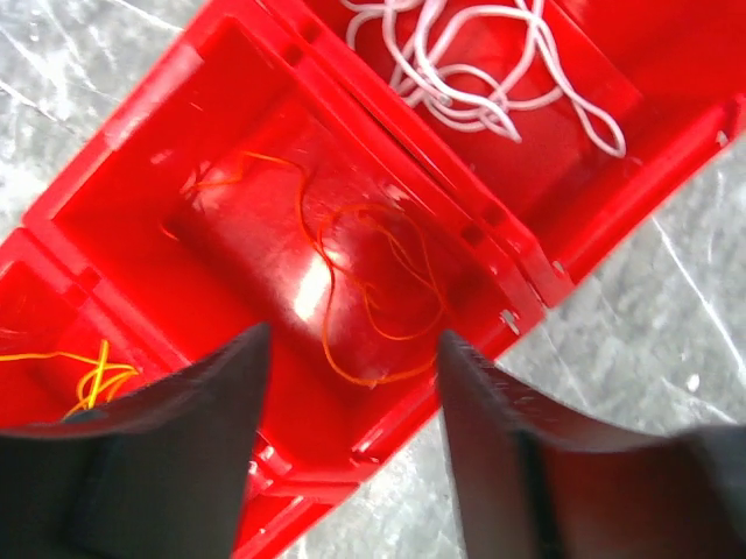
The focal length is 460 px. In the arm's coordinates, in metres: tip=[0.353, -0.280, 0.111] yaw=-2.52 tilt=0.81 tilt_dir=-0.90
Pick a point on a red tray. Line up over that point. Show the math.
Red tray: at (138, 264)
Where the gripper would land: (372, 303)
Error right in the picture ≈ -0.094 m
Error up in the picture ≈ 0.022 m
Picture right, in the arm's axes = (cos(yaw), sin(yaw)) = (cos(-2.52), sin(-2.52)) = (-0.813, -0.582)
Picture up, in the arm's axes = (-sin(yaw), cos(yaw)) = (0.582, -0.813)
Move = error right × picture right + error up × picture up = -0.094 × (-0.813, -0.582) + 0.022 × (0.582, -0.813) = (0.089, 0.037) m
Target = tip + move = (0.353, -0.280) + (0.089, 0.037) = (0.442, -0.243) m
Length of the move = √(0.089² + 0.037²) = 0.096 m
Lined up to begin with (within 0.02 m)? 0.096 ≥ 0.02, so no
